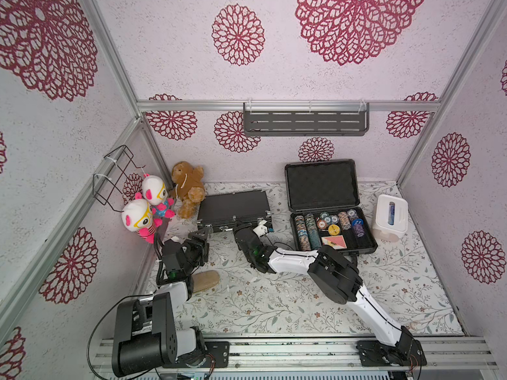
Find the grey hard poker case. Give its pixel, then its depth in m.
(322, 199), 1.088 m
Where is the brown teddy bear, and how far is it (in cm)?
(188, 185), 111.2 cm
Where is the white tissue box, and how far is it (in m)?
(391, 214), 1.047 m
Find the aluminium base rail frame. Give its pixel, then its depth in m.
(218, 349), 0.765 m
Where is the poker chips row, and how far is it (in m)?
(309, 228), 1.019 m
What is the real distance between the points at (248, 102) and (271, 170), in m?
0.375
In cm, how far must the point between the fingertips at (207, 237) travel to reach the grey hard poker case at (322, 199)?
52.3
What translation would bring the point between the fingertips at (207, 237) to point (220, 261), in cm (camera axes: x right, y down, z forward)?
3.3, 10.5, 6.3
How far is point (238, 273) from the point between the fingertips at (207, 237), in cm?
18.5
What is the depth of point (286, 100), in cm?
94.5
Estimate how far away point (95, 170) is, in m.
0.754
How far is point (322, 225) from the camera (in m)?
1.044
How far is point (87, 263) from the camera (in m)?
0.727
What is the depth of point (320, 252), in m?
0.623
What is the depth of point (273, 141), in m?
1.103
